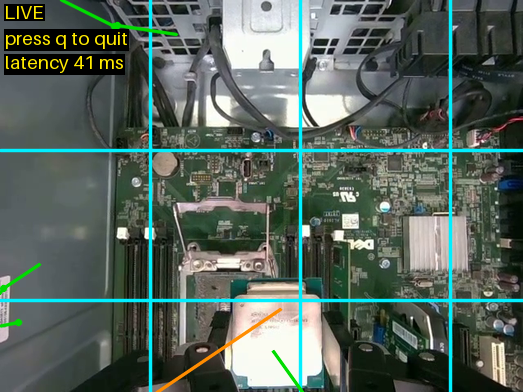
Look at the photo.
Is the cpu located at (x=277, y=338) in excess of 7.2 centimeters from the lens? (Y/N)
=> Y
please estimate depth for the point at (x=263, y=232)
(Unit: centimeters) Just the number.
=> 25.3
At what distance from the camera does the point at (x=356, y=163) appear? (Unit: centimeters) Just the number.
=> 25.5
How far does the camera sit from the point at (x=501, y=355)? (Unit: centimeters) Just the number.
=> 23.5
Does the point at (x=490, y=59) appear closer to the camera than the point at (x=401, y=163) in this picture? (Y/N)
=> Y
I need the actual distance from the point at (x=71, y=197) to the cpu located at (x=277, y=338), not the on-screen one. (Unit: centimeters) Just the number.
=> 15.1
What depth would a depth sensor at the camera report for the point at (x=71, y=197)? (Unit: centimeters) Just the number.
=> 20.2
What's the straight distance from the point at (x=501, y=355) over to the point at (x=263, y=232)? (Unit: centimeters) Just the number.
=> 19.6
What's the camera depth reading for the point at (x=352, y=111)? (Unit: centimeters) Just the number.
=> 27.1
